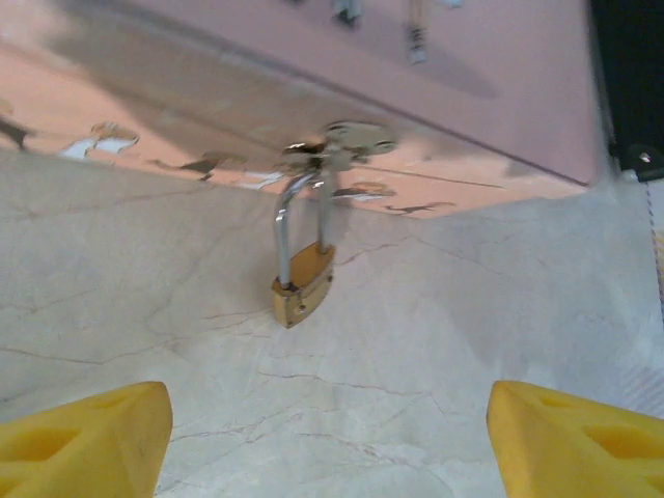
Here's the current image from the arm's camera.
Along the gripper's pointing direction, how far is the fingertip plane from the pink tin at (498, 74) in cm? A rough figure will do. 7
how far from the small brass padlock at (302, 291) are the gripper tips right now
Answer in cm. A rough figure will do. 6
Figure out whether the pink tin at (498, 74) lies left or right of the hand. right
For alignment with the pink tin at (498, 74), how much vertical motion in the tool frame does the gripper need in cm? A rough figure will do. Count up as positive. 7
